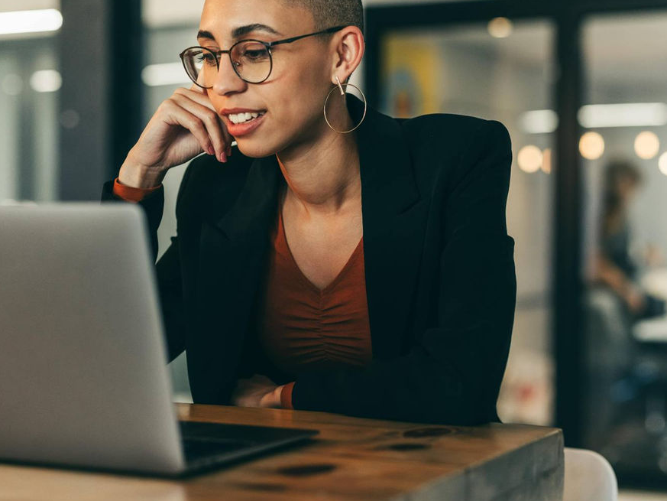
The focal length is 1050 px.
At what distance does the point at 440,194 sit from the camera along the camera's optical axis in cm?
154

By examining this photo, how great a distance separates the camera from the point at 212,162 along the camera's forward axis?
1760 mm

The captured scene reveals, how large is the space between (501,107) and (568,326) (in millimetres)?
1213

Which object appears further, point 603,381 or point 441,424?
point 603,381

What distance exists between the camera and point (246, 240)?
1.61m

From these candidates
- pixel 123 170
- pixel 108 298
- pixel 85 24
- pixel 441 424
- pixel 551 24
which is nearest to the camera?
pixel 108 298

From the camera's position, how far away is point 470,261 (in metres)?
1.43

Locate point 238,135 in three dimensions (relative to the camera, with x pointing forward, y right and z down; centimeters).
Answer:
(158, -14, -17)

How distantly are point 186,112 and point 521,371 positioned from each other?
4.21 meters

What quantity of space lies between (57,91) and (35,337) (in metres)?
2.26

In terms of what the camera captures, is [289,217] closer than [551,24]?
Yes

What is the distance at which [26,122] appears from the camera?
3.83m

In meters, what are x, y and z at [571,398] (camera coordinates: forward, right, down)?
(5.13, 1.16, 0.73)

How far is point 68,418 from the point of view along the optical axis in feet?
3.04

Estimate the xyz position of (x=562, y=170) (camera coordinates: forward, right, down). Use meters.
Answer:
(5.10, 1.12, -0.39)

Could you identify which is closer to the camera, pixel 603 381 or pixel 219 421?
pixel 219 421

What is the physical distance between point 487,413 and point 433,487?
0.48 metres

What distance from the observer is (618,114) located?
16.7 ft

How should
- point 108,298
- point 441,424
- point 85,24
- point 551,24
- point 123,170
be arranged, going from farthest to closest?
point 551,24
point 85,24
point 123,170
point 441,424
point 108,298

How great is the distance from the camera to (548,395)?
5.38m

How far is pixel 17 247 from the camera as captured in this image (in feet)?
2.93

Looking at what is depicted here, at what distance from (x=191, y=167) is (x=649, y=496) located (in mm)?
3778

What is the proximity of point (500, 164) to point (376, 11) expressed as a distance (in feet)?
13.1
